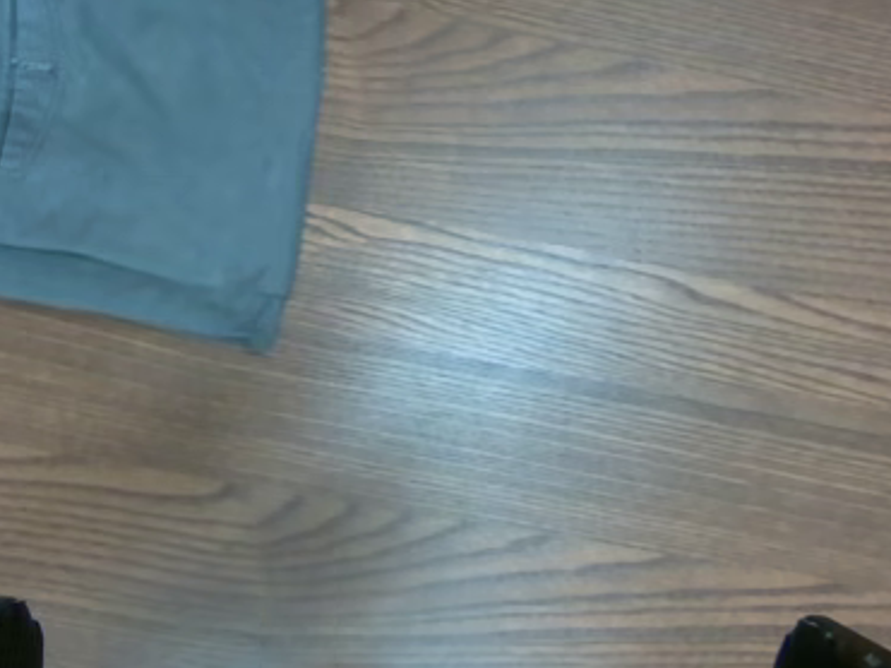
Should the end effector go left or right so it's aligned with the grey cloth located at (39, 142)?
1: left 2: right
1
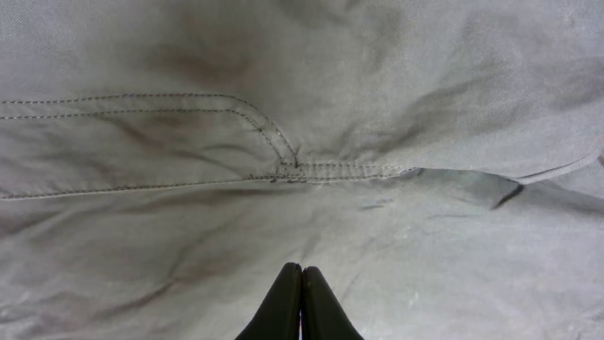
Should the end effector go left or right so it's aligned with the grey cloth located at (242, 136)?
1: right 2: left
2
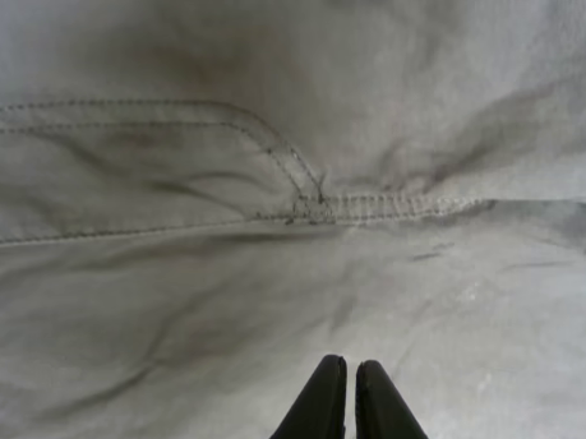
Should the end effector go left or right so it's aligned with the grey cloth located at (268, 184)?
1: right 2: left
2
